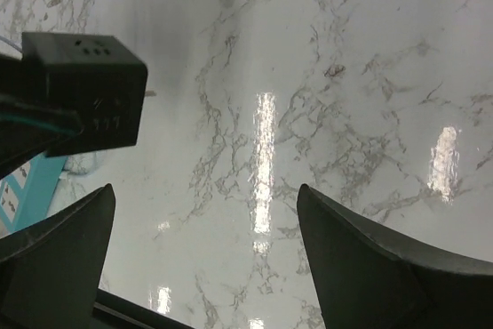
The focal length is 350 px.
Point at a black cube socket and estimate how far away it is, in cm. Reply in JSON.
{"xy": [87, 74], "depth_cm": 18.9}
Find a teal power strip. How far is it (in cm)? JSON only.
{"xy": [26, 194], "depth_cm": 35.7}
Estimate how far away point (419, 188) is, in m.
0.211
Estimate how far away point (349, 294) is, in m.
0.094
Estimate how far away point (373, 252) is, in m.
0.081
